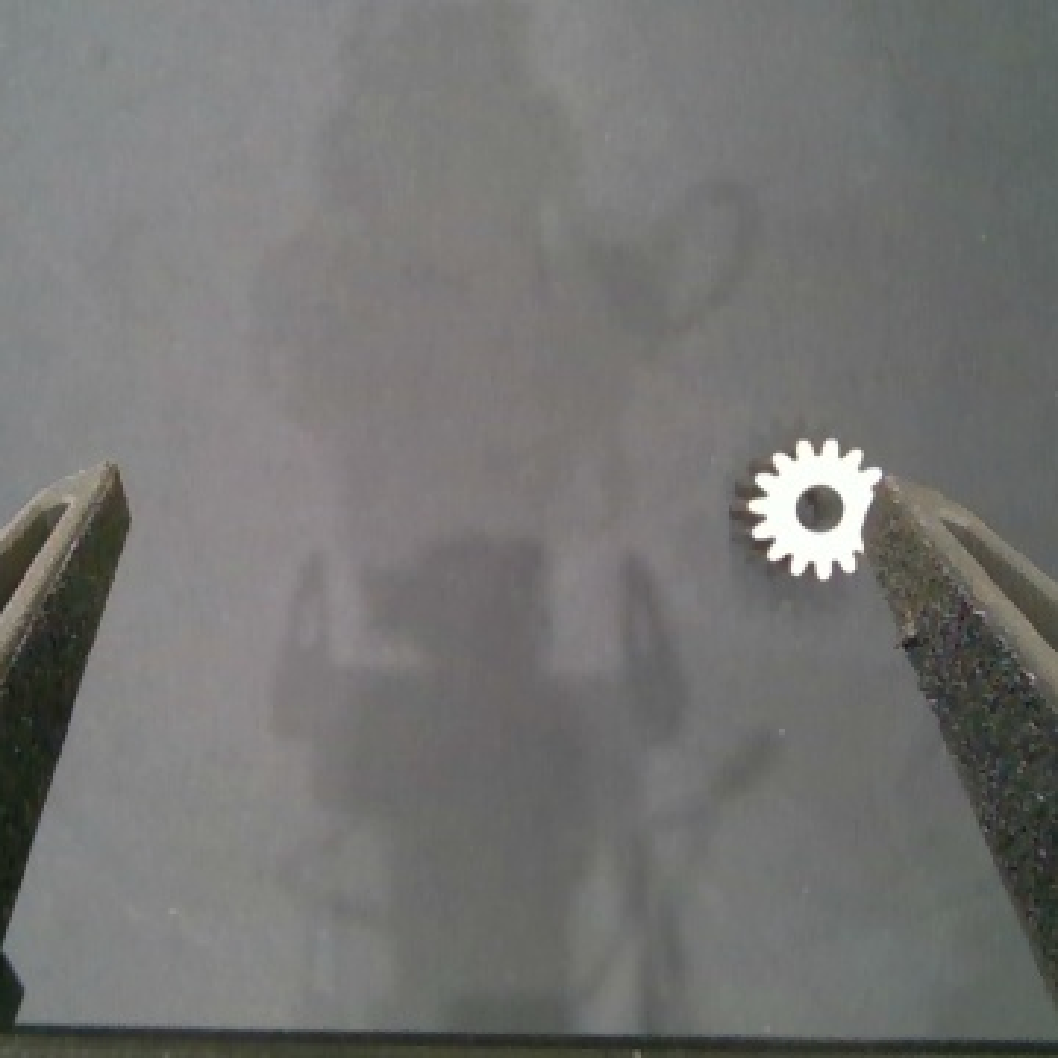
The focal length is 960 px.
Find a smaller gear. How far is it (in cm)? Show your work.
Pixel: (824, 474)
Opposite edges: (794, 575), (827, 441)
Size in the image = √((827 - 794)² + (575 - 441)²) = 138 px
Actual size ≈ 4.2 cm
Depth = focal length × actual size / size in the image = 960 × 4.2 / 138 = 29.2 cm
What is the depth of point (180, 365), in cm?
32.5
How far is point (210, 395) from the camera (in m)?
0.325
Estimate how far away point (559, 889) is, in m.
0.318
